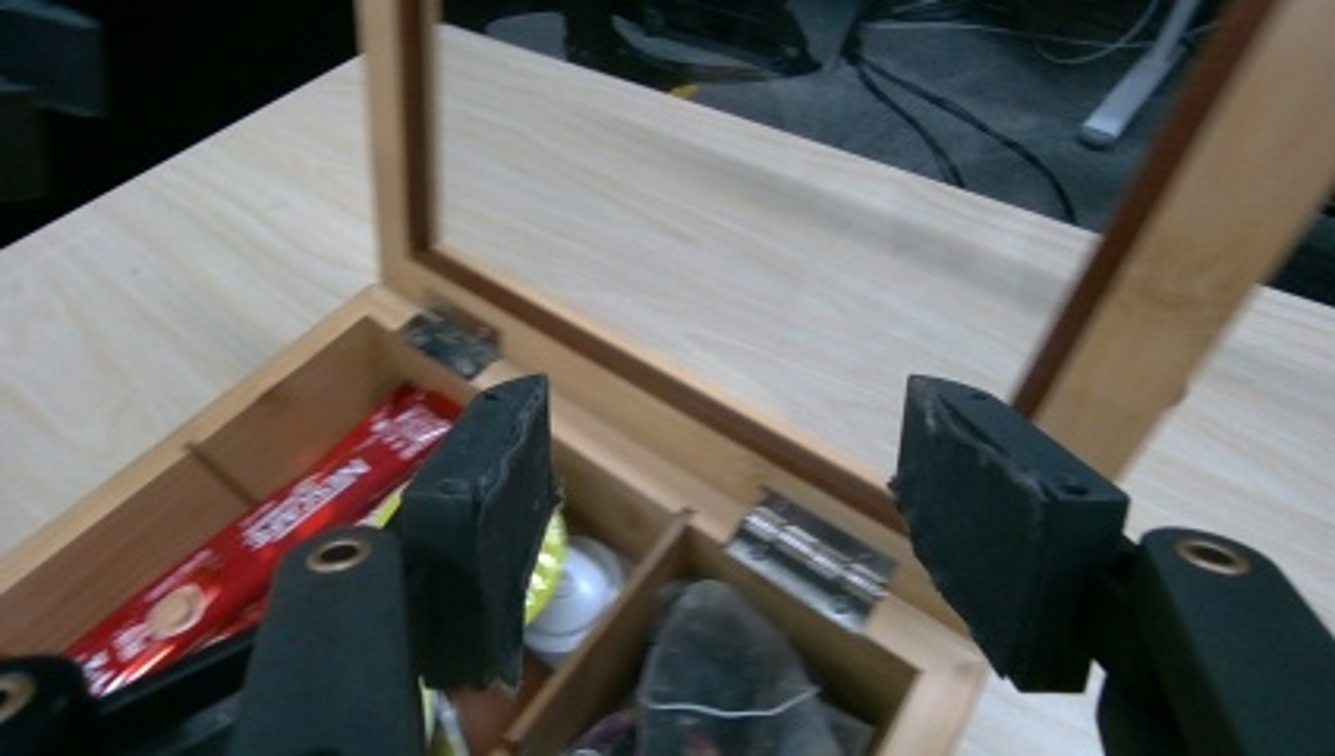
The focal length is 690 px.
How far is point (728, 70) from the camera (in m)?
1.67
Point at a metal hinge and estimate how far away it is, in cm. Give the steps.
Position in the image: (823, 565)
Opposite edges: (743, 519), (876, 598)
Apparent span = sqrt((876 - 743)**2 + (598 - 519)**2) = 155 px
True span ~ 3.8 cm
Depth = focal length * true span / apparent span = 690 * 3.8 / 155 = 16.9 cm
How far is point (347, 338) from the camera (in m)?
0.24
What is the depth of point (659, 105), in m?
0.45
